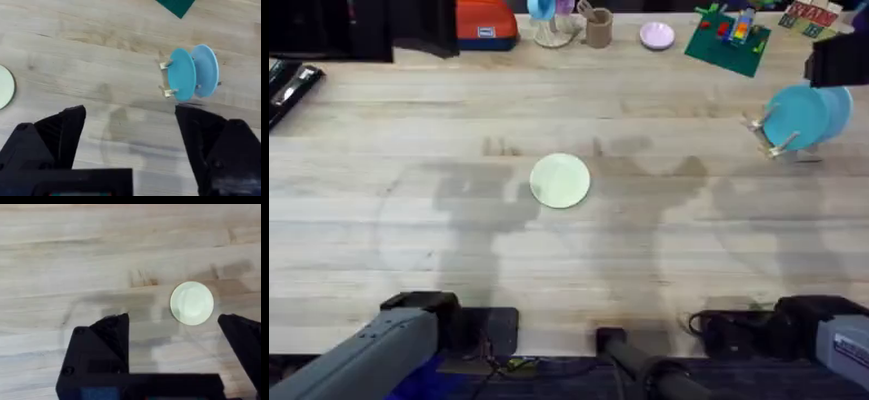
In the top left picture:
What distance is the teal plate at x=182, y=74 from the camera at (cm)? Its depth is about 42.7 centimeters.
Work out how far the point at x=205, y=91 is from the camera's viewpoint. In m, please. It's about 0.433 meters away.
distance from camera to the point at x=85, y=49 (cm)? Roughly 48.6 centimeters.
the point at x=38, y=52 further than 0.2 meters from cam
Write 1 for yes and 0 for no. 1
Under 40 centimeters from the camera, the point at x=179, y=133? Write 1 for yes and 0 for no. 0
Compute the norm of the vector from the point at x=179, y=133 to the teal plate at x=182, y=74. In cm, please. Estimated: 15.0 centimeters.
